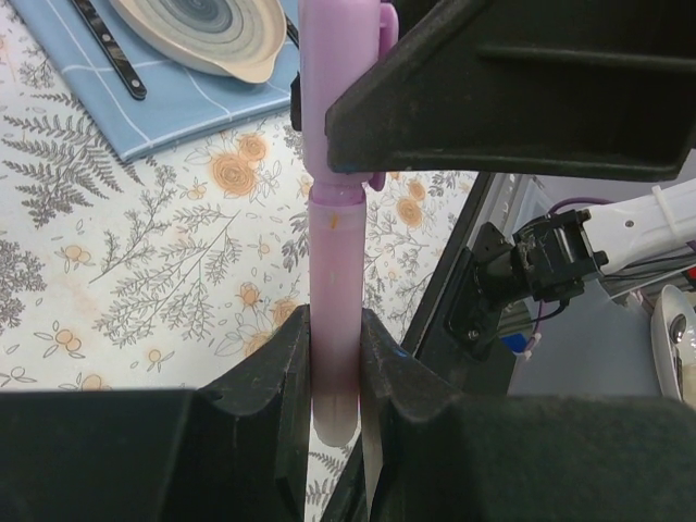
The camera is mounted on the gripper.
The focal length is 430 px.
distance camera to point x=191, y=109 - 15.3 in
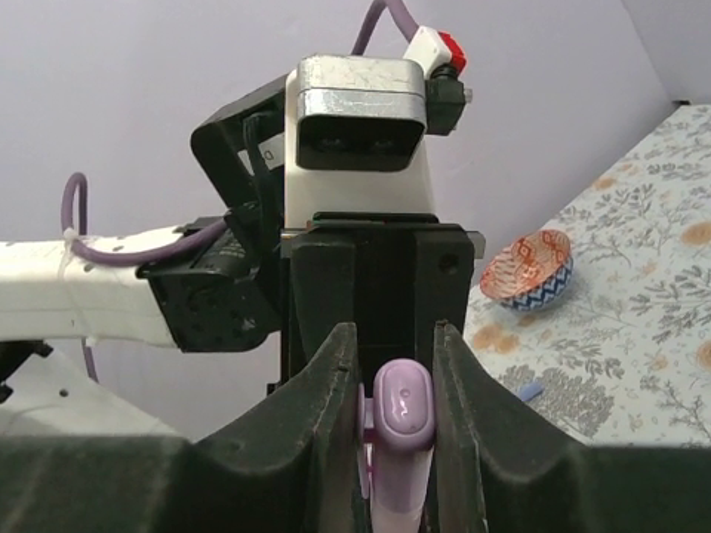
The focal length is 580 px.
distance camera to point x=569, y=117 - 33.0 in
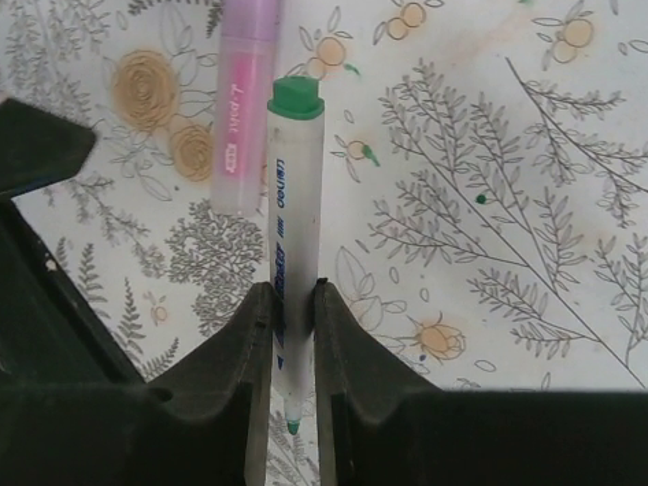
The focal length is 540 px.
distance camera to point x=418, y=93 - 8.6 in
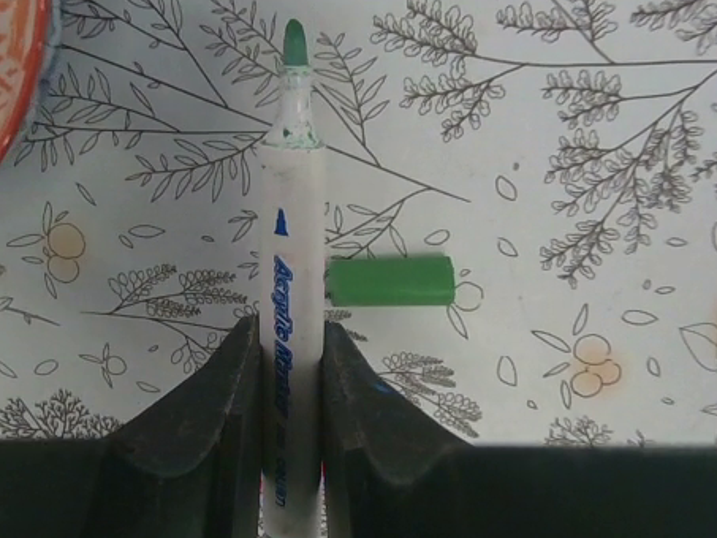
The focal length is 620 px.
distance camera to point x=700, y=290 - 6.6 in
